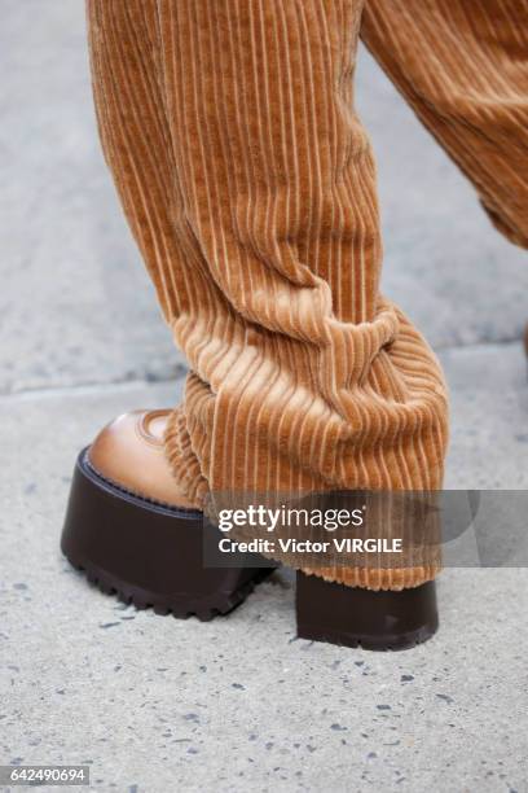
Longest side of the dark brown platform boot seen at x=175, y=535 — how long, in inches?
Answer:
10.2
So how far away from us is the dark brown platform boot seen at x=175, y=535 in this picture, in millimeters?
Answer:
1193
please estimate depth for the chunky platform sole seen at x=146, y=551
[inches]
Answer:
47.3
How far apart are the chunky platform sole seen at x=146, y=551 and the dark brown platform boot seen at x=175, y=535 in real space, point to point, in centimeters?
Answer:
2.5
